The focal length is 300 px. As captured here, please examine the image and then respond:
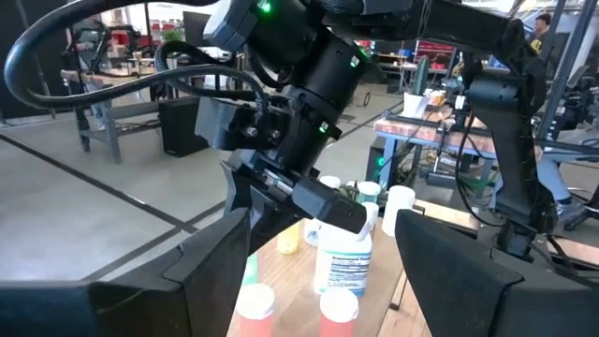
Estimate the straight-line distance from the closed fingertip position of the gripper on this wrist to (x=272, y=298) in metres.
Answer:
0.13

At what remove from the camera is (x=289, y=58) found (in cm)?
24.7

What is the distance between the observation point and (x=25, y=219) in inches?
79.71

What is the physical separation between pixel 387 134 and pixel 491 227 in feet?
3.60

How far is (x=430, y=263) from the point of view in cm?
8.5

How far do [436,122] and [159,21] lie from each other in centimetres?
421.7

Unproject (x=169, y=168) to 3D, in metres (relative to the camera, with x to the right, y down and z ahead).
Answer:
(-1.269, -0.031, 2.914)

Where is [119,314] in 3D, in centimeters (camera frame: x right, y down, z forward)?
(-2.3, 1.8, 3.8)

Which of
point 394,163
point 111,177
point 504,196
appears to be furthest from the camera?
point 111,177

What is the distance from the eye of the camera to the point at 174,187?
8.420 ft

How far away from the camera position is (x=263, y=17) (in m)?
0.23

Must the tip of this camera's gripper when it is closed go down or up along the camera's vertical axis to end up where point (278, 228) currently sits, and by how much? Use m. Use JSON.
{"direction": "down", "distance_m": 0.036}

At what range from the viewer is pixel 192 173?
2840 millimetres

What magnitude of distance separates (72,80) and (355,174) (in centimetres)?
284.8

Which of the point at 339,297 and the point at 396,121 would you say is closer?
the point at 339,297

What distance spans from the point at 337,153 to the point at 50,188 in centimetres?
272.4

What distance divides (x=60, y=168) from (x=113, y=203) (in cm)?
99.1

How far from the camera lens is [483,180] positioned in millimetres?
2497

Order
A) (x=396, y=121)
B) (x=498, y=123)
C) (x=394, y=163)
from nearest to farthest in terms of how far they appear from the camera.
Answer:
1. (x=498, y=123)
2. (x=396, y=121)
3. (x=394, y=163)

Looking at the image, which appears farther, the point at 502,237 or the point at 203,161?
the point at 203,161

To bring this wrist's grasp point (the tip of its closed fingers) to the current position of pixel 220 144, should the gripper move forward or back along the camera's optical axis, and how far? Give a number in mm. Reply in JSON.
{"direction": "forward", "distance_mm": 117}

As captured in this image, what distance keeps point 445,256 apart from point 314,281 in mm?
241

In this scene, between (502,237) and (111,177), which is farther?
(111,177)

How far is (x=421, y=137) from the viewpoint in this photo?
1.61m

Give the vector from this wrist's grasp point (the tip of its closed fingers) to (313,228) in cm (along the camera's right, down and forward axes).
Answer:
(0.5, 5.4, 27.7)

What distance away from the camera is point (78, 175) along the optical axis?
2.66 metres

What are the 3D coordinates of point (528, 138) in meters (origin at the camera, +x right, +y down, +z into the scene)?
(0.346, -0.051, 0.458)
